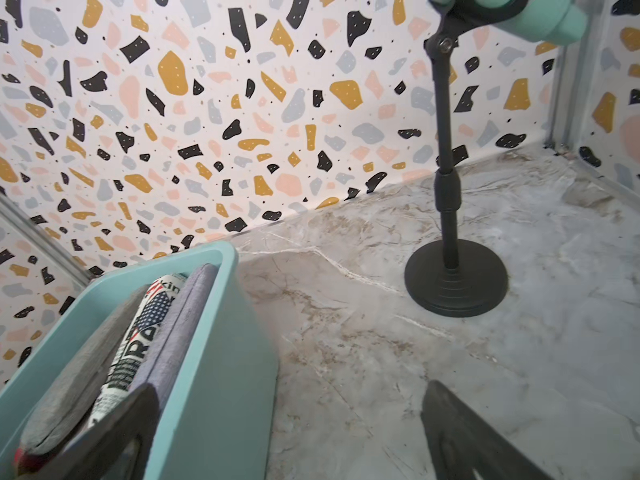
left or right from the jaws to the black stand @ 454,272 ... Right.
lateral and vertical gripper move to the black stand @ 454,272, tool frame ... Right: 20cm, down: 9cm.
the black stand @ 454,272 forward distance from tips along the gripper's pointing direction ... 22cm.
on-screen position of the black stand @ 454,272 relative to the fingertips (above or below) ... Above.
